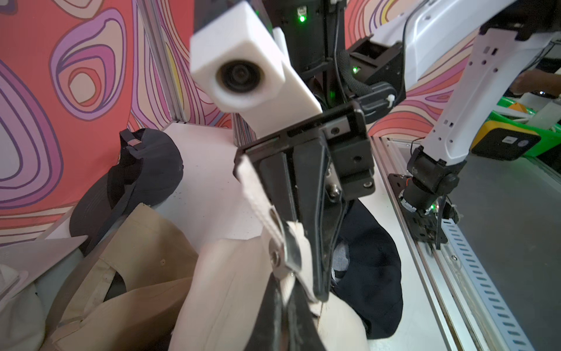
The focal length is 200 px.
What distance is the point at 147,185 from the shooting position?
0.34 metres

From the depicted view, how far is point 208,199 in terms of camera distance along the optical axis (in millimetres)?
461

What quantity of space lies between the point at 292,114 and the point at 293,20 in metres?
0.07

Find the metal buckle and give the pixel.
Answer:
(287, 251)

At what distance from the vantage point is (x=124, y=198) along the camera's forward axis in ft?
1.06

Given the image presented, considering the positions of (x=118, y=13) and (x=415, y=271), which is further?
(x=118, y=13)

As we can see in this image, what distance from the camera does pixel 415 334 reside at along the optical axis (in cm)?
29.7

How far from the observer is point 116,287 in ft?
0.93

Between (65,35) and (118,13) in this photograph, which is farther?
(118,13)

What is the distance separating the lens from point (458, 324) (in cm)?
31.0

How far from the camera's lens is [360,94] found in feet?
0.64

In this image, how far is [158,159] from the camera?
360 mm

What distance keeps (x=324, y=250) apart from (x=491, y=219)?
59.8 cm

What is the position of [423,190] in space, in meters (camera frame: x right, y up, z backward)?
(0.311, -0.037, -0.430)

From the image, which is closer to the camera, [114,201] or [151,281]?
[151,281]

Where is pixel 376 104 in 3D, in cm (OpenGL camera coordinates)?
(9.5, 6.4, -19.7)

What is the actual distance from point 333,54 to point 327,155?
0.10 m
